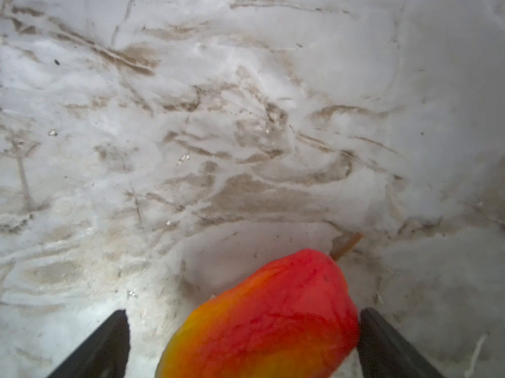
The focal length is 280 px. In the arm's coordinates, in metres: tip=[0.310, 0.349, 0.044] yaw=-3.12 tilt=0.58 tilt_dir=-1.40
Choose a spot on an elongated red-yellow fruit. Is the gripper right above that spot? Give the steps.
Elongated red-yellow fruit: pixel (268, 338)
Going straight down, the gripper lands at: (242, 323)
Offset right in the image: about 0.009 m
Offset up in the image: about 0.002 m
Image right, in the arm's axes = (cos(yaw), sin(yaw)) = (cos(-3.12), sin(-3.12)) = (-1.000, -0.022)
Image up, in the arm's axes = (-sin(yaw), cos(yaw)) = (0.022, -1.000)
Move = offset right * image right + offset up * image up = 0.009 * (-1.000, -0.022) + 0.002 * (0.022, -1.000) = (-0.009, -0.002) m
Goal = tip + move = (0.310, 0.349) + (-0.009, -0.002) = (0.301, 0.347) m
Length of the move = sqrt((-0.009)^2 + (-0.002)^2) = 0.009 m
Lined up (within 0.02 m)? 0.009 < 0.02, so yes
